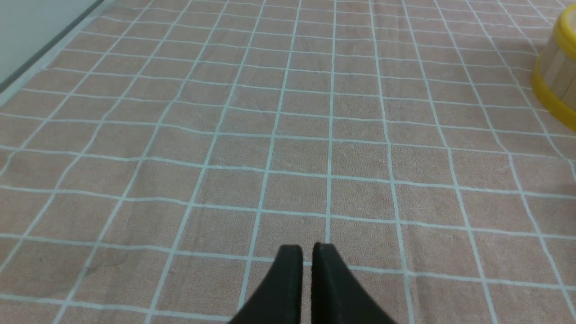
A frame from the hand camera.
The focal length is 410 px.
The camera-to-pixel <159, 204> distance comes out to 27.1 centimeters.
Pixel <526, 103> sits 38.9 centimeters from the camera.
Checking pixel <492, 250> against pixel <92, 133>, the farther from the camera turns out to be pixel <92, 133>.
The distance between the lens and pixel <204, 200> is 27.6 centimeters.
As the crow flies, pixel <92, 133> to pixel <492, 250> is 30.1 centimeters.
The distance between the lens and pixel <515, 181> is 30.8 centimeters.
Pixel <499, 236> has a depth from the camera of 26.7 centimeters.
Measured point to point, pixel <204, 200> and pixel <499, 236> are 19.6 centimeters apart.
